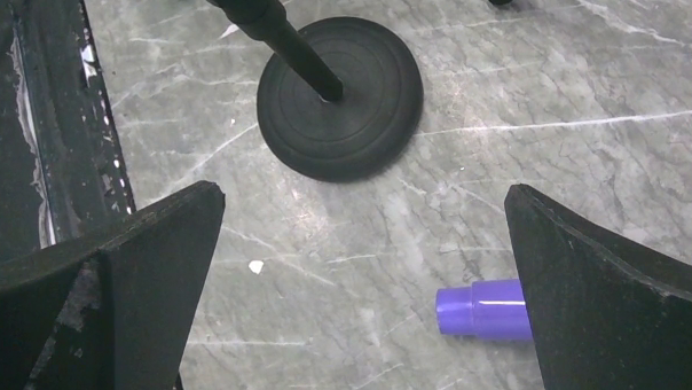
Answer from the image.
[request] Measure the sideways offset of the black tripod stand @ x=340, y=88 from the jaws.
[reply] left 2.0 centimeters
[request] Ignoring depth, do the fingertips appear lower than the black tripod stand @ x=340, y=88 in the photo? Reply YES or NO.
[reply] YES
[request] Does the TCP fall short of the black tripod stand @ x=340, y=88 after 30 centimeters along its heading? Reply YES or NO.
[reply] NO
